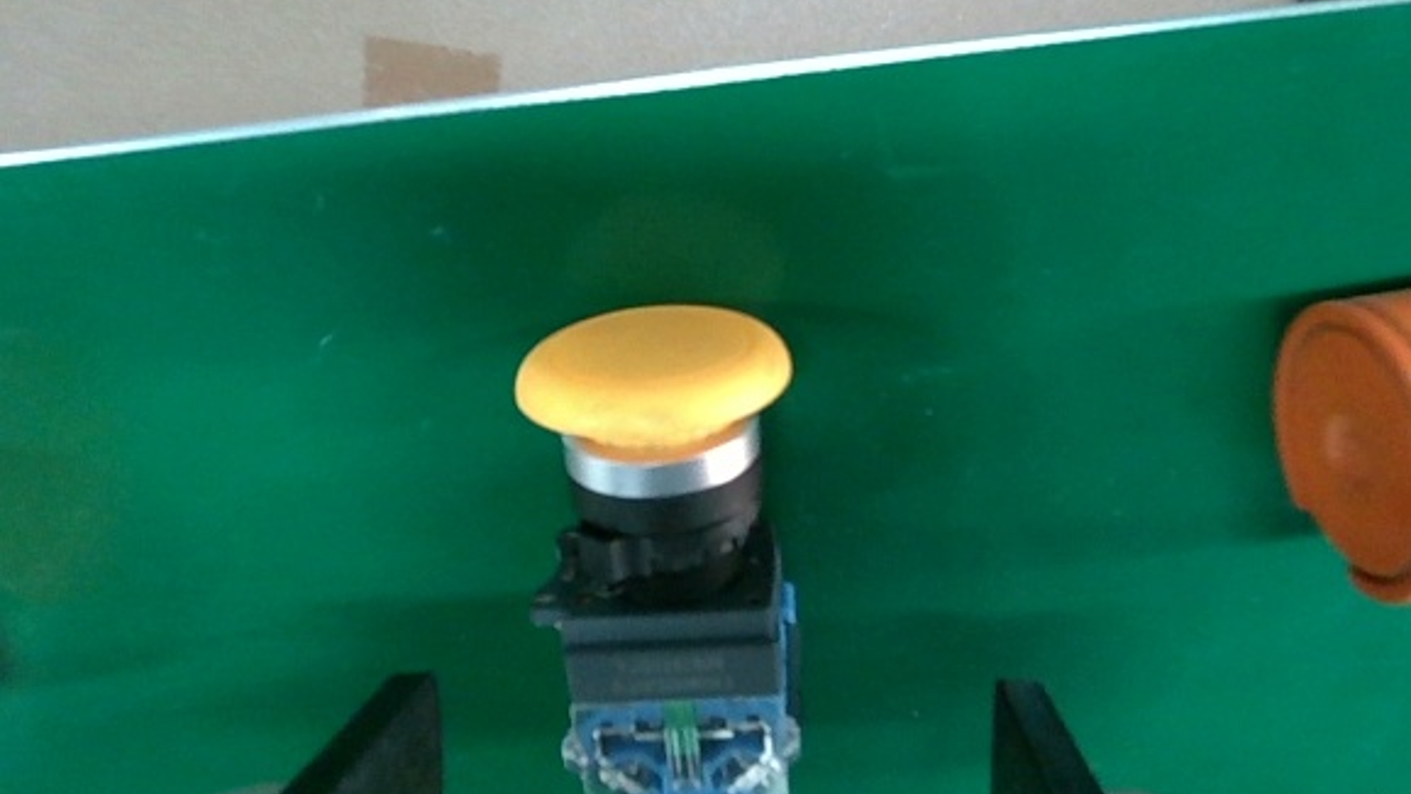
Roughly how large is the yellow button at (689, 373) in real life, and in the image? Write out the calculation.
Actual size ≈ 4.1 cm
Opposite edges: (516, 397), (789, 360)
Apparent size = √((789 − 516)² + (397 − 360)²) = 275 px
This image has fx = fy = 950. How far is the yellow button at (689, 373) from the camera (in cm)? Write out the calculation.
Depth = focal length × actual size ÷ apparent size = 950 × 4.1 ÷ 275 = 14.2 cm
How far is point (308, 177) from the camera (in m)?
0.14
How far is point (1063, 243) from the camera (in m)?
0.15
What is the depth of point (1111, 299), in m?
0.15
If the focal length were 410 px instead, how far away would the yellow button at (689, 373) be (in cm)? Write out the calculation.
Depth = focal length × actual size ÷ apparent size = 410 × 4.1 ÷ 275 = 6.1 cm
